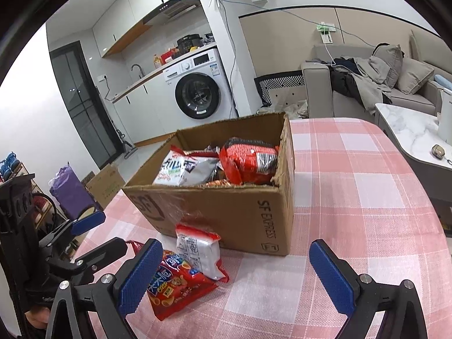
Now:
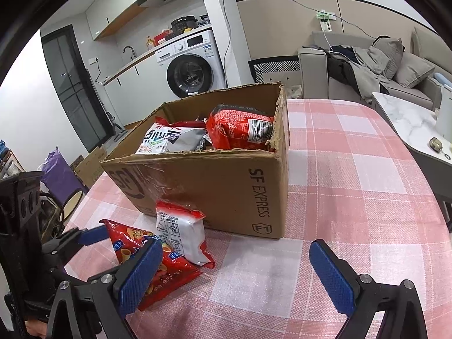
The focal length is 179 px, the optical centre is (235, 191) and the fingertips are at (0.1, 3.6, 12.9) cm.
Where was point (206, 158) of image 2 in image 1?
[222, 192]
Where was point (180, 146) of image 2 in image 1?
[196, 176]
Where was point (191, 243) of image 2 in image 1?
[209, 261]
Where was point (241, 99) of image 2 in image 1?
[250, 131]
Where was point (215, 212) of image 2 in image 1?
[229, 234]
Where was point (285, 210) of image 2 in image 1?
[290, 231]
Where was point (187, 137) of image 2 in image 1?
[202, 167]
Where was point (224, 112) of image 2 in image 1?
[235, 147]
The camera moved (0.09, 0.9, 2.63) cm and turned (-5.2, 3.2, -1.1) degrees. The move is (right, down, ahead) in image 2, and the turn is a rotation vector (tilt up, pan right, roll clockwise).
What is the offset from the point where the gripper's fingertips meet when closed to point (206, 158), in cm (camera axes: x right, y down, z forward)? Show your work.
In image 1: (222, 192)
Lens distortion: too large to triangulate
Estimated depth ≈ 11.7 cm
Right of the camera = (x − centre x) × depth ÷ focal length = (206 − 235) × 11.7 ÷ 179 = -1.9 cm
Down from the camera = (y − centre y) × depth ÷ focal length = (158 − 191) × 11.7 ÷ 179 = -2.2 cm
Offset = (right, down, depth) − fingertips = (-1.9, -2.2, 11.7) − (0.1, 3.6, 12.9) = (-2.0, -5.8, -1.2) cm
Is that point where the fingertips would close? no
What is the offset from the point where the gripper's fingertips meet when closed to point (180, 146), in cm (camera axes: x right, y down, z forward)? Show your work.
In image 1: (196, 176)
Lens distortion: too large to triangulate
Estimated depth ≈ 19.2 cm
Right of the camera ≈ -6.2 cm
Down from the camera ≈ -5.1 cm
Offset = (right, down, depth) − fingertips = (-6.2, -5.1, 19.2) − (0.1, 3.6, 12.9) = (-6.3, -8.7, 6.3) cm
Is that point where the fingertips would close? no
